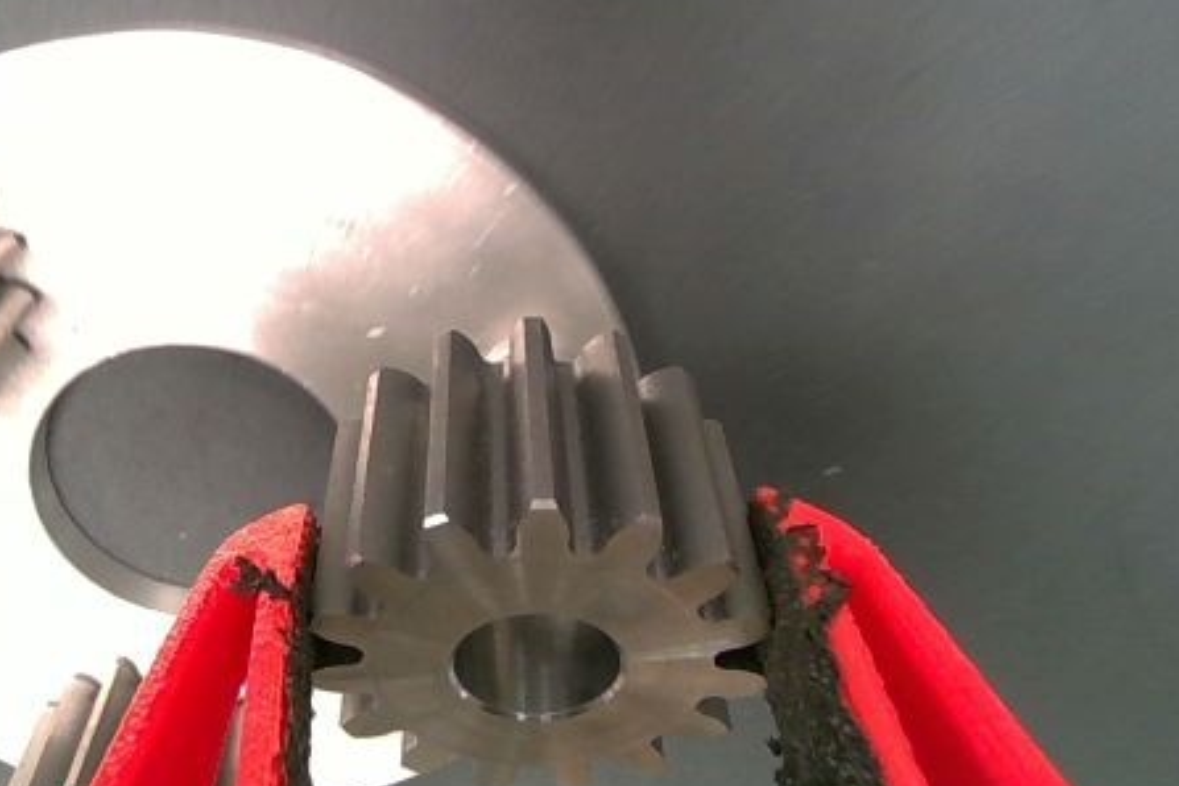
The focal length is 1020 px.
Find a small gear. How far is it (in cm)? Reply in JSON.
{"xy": [539, 563], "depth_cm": 8.0}
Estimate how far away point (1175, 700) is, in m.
0.184
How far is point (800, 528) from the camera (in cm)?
8.2
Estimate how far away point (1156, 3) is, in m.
0.139
